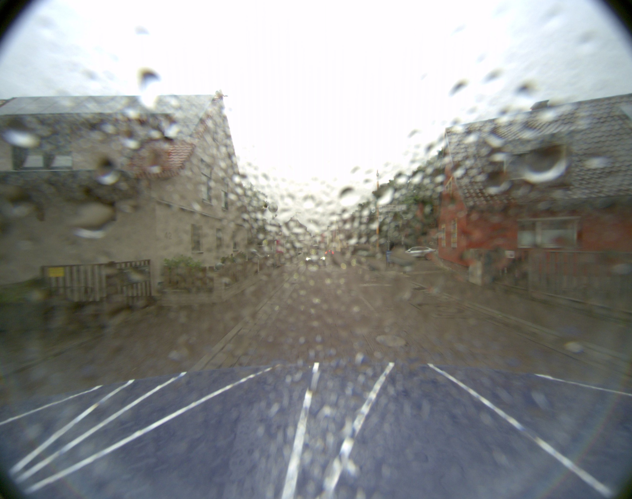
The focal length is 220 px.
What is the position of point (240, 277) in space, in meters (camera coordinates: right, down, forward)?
(-2.63, 0.87, 7.55)

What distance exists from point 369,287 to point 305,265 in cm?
1267

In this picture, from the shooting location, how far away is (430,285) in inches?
378

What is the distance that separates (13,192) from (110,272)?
3273 mm

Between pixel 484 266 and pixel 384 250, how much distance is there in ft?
141

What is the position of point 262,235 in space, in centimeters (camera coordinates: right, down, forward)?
(-605, -183, 2449)

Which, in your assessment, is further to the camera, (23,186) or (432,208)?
(432,208)

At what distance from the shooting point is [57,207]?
18.7 ft

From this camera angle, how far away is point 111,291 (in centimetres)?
469

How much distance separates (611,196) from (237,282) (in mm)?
12208

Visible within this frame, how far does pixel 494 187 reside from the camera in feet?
29.0

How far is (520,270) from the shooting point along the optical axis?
6455 mm

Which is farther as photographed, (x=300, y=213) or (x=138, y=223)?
(x=300, y=213)

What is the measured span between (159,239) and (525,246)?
40.6 ft

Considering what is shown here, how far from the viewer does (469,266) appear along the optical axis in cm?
875

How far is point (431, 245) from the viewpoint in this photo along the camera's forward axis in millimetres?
30053

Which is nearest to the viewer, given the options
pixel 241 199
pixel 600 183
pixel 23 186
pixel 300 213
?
pixel 23 186

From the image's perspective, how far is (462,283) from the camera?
970cm

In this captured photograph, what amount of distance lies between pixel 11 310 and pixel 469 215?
511 inches

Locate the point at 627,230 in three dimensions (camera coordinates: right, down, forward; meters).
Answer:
(9.95, -0.69, 7.13)

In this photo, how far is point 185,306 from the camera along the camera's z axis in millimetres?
5913

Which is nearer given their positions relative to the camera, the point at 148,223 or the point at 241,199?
the point at 148,223

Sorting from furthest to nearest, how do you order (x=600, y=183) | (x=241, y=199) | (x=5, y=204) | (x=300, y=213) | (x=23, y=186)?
(x=300, y=213)
(x=241, y=199)
(x=600, y=183)
(x=5, y=204)
(x=23, y=186)
